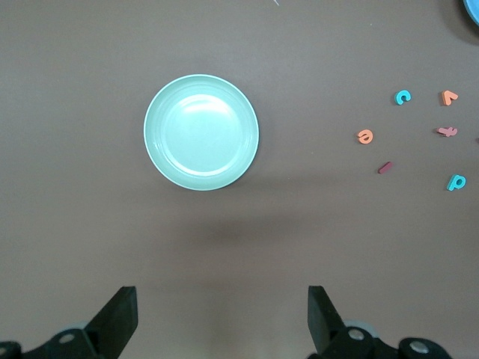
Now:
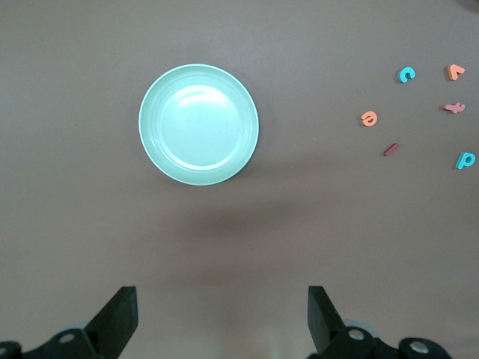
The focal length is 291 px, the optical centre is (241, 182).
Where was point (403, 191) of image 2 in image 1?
[395, 208]
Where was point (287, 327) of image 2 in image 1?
[274, 336]
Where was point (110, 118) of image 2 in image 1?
[116, 120]
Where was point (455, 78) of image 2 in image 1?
[448, 103]
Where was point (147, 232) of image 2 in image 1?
[143, 232]
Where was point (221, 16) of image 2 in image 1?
[230, 31]
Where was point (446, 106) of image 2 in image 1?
[439, 129]
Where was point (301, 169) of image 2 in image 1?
[298, 181]
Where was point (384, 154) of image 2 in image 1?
[378, 172]
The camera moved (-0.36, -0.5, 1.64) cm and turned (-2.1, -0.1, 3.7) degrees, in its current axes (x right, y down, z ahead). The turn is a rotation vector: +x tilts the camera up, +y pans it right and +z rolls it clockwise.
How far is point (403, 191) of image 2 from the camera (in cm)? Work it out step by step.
Same point in image 1: (395, 208)
Lens distortion: small
Corrected for the turn = (395, 208) rotated by (2.1, 0.1, -3.7) degrees = (396, 187)
Disparity in x = 396 - 403 = -7 px, too small to triangulate
Depth ≈ 53.5 cm
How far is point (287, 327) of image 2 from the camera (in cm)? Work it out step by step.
Same point in image 1: (274, 336)
Lens distortion: small
Corrected for the turn = (274, 336) rotated by (2.1, 0.1, -3.7) degrees = (283, 320)
Disparity in y = 320 - 327 = -7 px, too small to triangulate
Depth ≈ 60.2 cm
